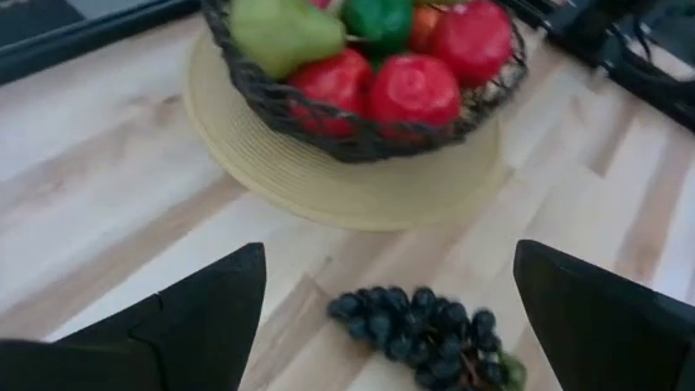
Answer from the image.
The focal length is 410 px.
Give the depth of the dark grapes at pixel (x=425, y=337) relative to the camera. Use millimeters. 297
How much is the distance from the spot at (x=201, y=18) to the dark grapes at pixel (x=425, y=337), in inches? 17.0
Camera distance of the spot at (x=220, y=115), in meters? 0.410
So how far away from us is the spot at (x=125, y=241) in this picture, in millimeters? 324
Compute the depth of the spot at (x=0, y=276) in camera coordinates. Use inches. 11.5
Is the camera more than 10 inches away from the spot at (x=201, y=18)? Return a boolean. True
